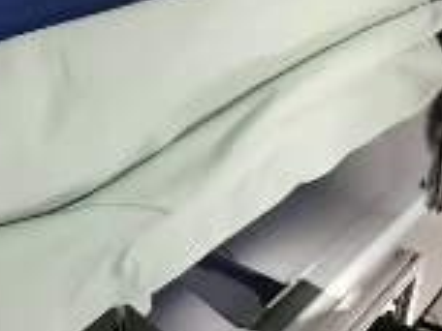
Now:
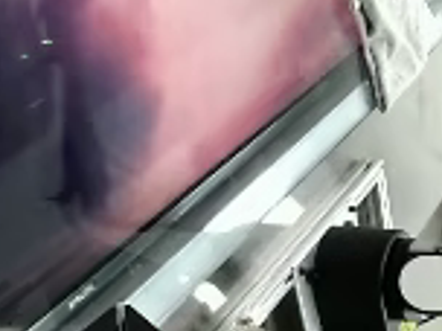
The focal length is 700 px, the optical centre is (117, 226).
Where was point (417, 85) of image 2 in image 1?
out of view
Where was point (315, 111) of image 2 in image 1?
[394, 217]
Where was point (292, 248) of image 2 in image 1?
out of view
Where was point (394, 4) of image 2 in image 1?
out of view
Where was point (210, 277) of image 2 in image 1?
out of view
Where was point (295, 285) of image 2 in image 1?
out of view
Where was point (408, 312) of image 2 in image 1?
out of view
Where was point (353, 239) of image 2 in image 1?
out of view
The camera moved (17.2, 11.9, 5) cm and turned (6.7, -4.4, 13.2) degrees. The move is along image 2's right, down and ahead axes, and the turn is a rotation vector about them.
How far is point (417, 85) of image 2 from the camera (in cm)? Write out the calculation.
Same point in image 1: out of view, so can't triangulate
Depth ≈ 91.7 cm
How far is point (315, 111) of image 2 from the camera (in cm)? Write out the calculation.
Same point in image 1: (394, 217)
Lens distortion: small
With the camera's turn undone = (394, 217) rotated by (-6.7, 4.4, -13.2) degrees = (458, 228)
Disparity in x = 458 - 315 = 143 px
Pixels from centre = 458 - 117 = 341 px
Depth = (focal length · move right - pixels from centre · move ahead) / disparity = (700 · 17.2 - 341 · 5) / 143 = (12040 - 1705) / 143 = 10335 / 143 = 72.3 cm
